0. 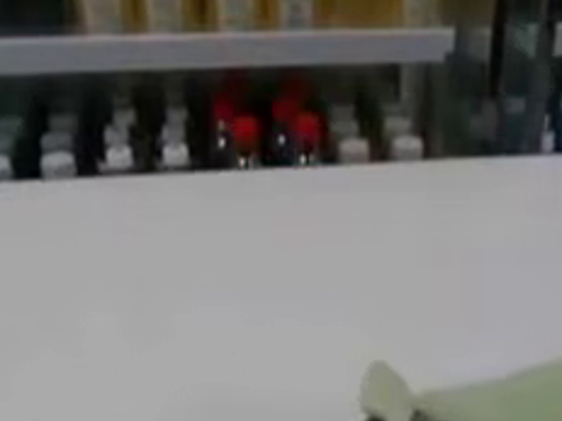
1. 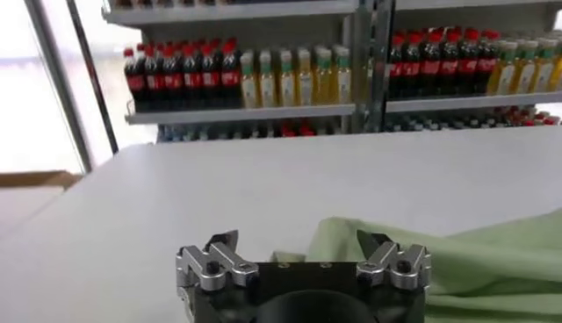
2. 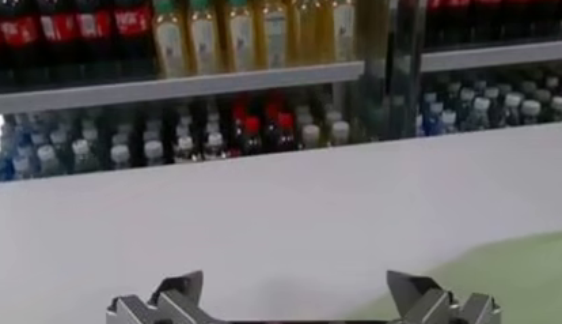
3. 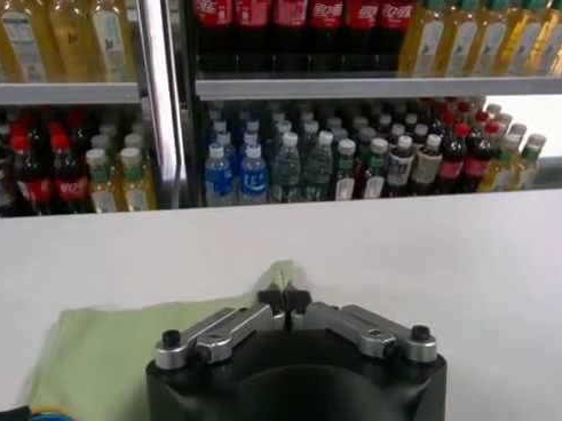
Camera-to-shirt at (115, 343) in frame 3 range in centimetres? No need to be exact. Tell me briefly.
Approximately 22 centimeters.
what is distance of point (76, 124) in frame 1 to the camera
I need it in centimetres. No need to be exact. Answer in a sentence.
I'd say 176 centimeters.
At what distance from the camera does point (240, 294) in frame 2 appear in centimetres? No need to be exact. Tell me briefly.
Estimated at 29 centimeters.
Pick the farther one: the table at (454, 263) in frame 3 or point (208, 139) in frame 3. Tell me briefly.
Probably point (208, 139) in frame 3.
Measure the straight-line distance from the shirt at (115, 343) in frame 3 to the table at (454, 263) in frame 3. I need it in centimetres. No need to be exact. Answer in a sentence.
I'd say 22 centimeters.
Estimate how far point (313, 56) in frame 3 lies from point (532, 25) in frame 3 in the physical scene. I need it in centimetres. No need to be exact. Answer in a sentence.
My estimate is 47 centimeters.
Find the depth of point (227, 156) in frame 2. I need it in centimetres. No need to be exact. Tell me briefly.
Somewhere near 101 centimeters.
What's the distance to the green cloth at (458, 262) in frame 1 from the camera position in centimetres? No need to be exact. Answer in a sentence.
It's roughly 26 centimeters from the lens.
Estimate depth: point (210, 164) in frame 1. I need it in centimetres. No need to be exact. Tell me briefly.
Maybe 52 centimeters.
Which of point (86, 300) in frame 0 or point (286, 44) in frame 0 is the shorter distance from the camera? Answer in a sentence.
Point (86, 300) in frame 0 is closest.
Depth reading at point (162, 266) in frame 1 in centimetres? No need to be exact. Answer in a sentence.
It's roughly 30 centimeters from the lens.
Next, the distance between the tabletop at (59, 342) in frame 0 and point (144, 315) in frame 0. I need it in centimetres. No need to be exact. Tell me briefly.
Close to 3 centimeters.
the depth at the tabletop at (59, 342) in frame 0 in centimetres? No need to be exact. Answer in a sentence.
Its depth is about 31 centimeters.
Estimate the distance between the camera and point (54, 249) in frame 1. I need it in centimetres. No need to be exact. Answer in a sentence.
I'd estimate 33 centimeters.
